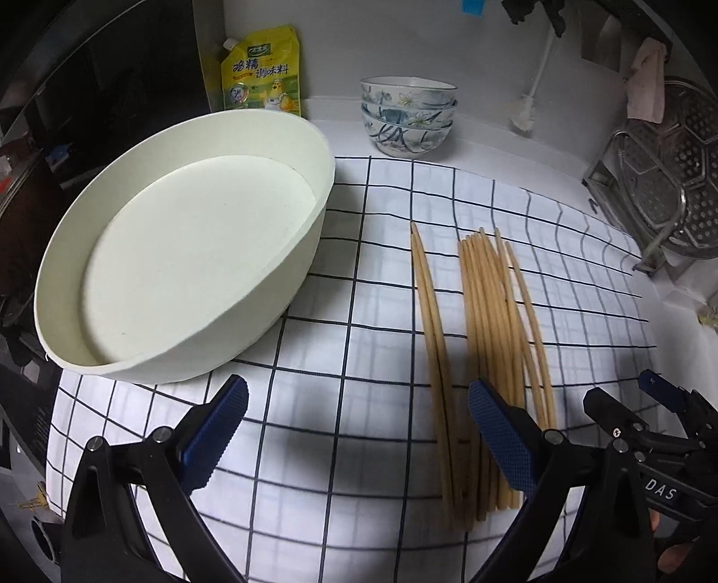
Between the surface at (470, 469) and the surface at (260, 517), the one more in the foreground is the surface at (260, 517).
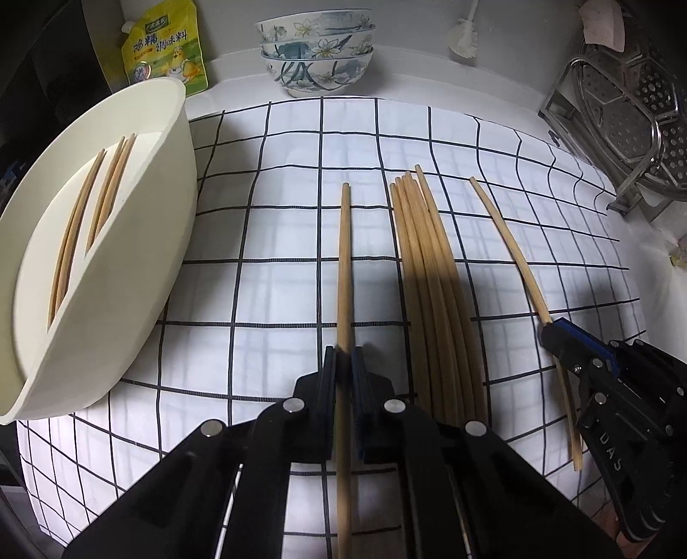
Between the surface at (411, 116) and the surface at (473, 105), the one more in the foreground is the surface at (411, 116).
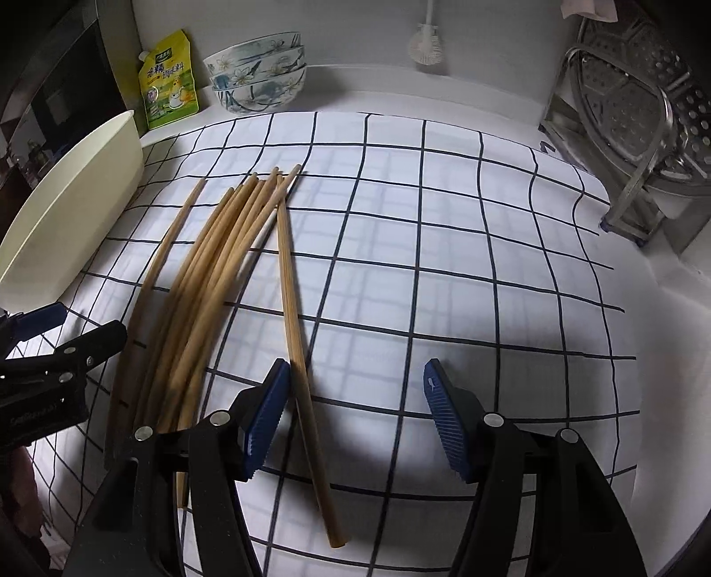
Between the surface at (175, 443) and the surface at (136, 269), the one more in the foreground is the surface at (175, 443).
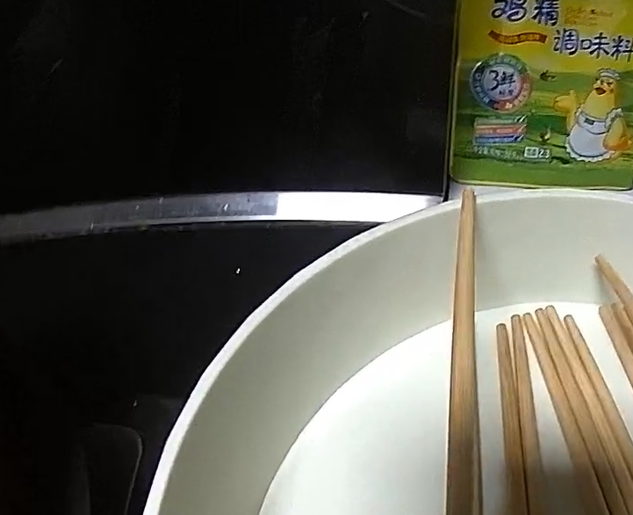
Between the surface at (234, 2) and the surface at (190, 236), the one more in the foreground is the surface at (234, 2).
